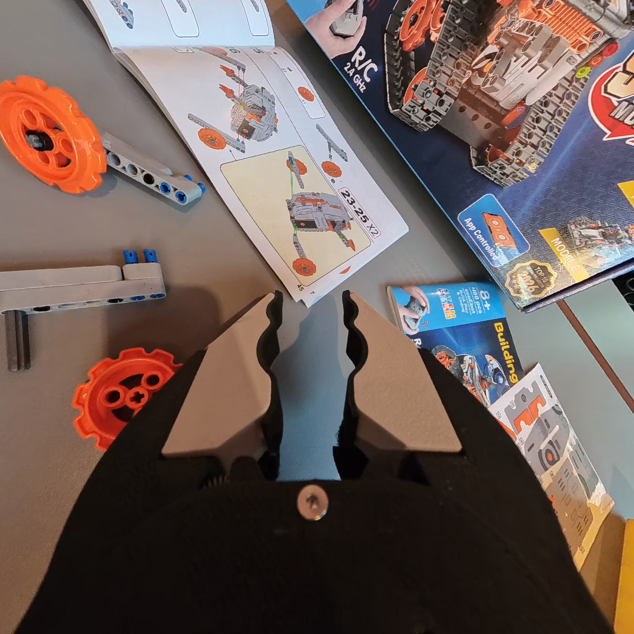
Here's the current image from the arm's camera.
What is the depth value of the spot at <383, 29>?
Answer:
186 millimeters
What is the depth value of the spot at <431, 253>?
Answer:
229 millimeters
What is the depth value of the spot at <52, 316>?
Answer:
110 millimeters
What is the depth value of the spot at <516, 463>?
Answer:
60 millimeters
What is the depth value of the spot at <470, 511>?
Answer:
49 millimeters
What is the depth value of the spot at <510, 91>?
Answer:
170 millimeters
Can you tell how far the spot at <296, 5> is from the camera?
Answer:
204 millimeters
